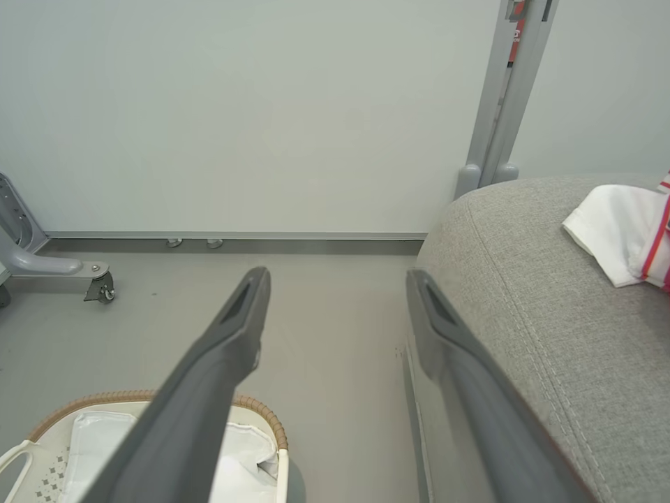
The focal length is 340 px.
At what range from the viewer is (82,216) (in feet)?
2.602

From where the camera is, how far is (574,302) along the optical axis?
23.9 cm

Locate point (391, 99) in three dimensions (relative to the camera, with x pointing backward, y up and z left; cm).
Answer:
(-60.9, 26.1, -9.6)

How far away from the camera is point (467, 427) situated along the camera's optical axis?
2.55 inches

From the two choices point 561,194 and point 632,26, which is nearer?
point 561,194

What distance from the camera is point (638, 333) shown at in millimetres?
207

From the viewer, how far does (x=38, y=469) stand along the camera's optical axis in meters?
0.355

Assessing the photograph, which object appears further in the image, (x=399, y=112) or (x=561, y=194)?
(x=399, y=112)

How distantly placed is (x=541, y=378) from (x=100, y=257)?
39.62 inches

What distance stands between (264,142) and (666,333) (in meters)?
0.630

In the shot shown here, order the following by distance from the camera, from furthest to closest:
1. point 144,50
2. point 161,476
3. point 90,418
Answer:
point 144,50
point 90,418
point 161,476

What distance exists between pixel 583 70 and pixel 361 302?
0.551 metres

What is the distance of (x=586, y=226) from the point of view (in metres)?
0.275

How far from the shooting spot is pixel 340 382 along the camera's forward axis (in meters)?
0.580

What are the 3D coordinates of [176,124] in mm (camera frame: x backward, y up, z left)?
(-651, 239, 298)

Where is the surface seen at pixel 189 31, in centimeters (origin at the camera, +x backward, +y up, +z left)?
(-55.9, 35.3, 23.4)

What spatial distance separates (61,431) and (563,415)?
0.517m

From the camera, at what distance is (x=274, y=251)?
2.889 ft

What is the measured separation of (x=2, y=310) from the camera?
73.2 centimetres

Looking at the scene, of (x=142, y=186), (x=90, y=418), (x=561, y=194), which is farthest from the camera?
(x=142, y=186)

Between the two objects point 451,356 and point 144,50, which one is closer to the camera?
point 451,356

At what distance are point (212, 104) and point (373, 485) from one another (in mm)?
675

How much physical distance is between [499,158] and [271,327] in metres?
0.545
